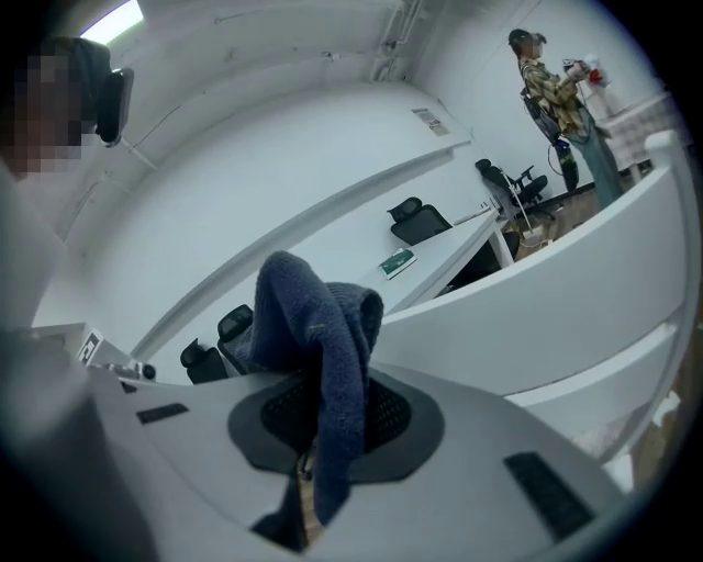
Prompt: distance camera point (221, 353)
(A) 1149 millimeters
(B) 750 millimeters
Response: (A)

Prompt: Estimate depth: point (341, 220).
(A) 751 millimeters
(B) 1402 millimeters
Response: (B)

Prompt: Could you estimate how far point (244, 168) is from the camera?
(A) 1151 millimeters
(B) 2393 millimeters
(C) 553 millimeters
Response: (A)

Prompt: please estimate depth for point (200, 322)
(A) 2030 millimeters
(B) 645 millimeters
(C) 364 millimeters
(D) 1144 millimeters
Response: (D)

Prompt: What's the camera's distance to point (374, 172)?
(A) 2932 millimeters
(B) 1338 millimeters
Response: (B)

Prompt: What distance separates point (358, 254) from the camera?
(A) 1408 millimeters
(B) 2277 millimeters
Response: (A)

